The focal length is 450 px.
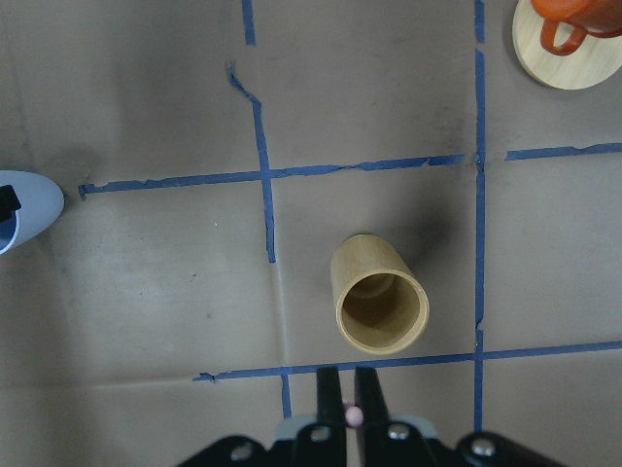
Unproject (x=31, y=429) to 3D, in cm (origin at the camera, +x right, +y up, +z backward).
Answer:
(-36.2, -25.3, -56.5)

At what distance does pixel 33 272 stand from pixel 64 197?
100mm

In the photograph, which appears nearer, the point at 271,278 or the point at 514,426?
the point at 271,278

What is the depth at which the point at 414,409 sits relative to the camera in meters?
0.56

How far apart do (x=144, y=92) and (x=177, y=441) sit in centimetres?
42.4

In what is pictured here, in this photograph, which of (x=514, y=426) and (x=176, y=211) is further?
(x=514, y=426)

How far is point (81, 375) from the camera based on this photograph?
0.55 metres

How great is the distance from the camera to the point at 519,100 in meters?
0.47

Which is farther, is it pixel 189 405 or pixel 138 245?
pixel 189 405

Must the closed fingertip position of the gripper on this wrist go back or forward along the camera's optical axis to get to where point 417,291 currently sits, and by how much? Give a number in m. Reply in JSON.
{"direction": "forward", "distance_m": 0.234}

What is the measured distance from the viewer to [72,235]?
19.97 inches

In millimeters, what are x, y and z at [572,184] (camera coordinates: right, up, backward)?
(283, 51, -496)

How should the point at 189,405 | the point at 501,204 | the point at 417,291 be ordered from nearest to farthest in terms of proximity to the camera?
the point at 417,291, the point at 501,204, the point at 189,405

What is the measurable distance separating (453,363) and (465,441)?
467 millimetres

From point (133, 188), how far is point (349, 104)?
25.3 centimetres

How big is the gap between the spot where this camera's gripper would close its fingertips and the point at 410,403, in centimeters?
44.0

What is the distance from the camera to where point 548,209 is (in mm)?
502

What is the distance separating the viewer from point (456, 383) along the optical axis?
0.55 meters

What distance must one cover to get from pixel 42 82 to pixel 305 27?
0.924 ft

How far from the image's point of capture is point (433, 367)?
54.6 centimetres

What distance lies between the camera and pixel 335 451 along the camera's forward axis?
0.11 meters

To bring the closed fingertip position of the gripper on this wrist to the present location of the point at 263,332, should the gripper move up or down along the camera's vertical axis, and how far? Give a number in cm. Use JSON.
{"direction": "down", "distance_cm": 6.1}

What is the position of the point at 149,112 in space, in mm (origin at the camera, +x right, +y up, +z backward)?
(-178, 125, -477)

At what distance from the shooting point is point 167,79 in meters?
0.47

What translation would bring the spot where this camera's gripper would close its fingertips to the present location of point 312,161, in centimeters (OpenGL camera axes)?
(-1.6, 13.5, -32.9)

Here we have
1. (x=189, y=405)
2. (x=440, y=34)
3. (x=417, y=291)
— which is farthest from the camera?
(x=189, y=405)

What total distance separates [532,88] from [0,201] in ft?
1.63
